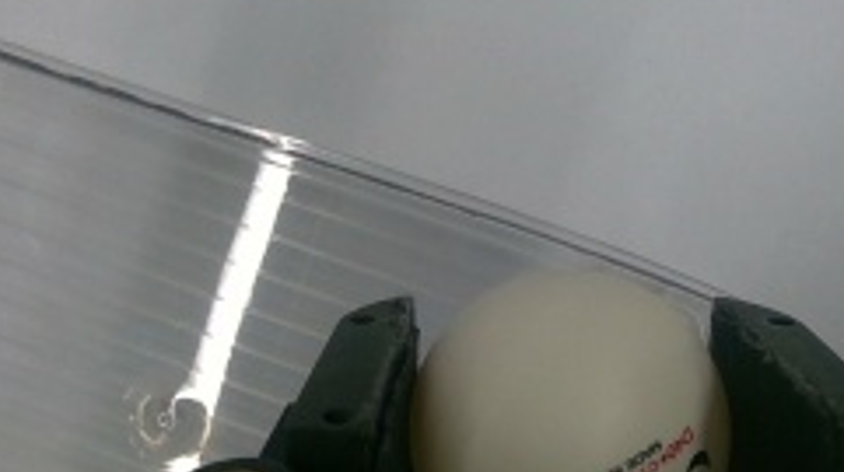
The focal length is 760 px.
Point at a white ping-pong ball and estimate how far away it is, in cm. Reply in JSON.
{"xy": [562, 431], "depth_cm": 7.7}
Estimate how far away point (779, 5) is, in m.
0.191
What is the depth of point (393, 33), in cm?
19.9
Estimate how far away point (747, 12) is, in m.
0.192
